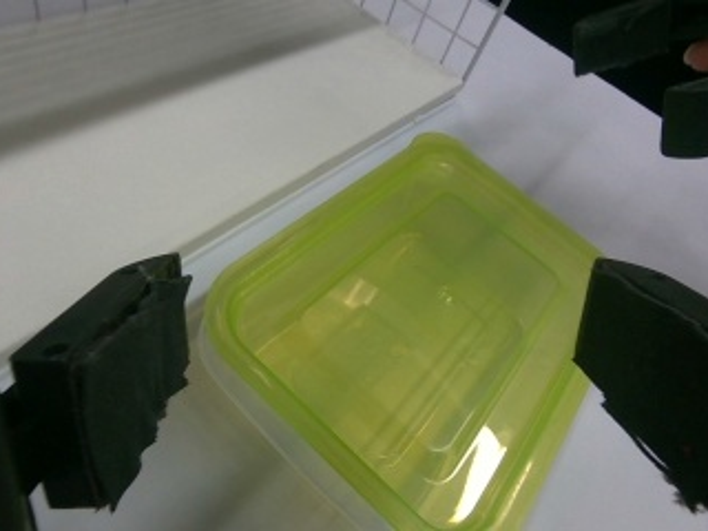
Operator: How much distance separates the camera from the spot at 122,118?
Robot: About 21.5 centimeters.
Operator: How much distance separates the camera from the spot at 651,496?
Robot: About 20.3 centimeters.
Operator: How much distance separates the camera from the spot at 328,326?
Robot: About 20.3 centimeters.
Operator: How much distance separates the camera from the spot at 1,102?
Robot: About 19.9 centimeters.
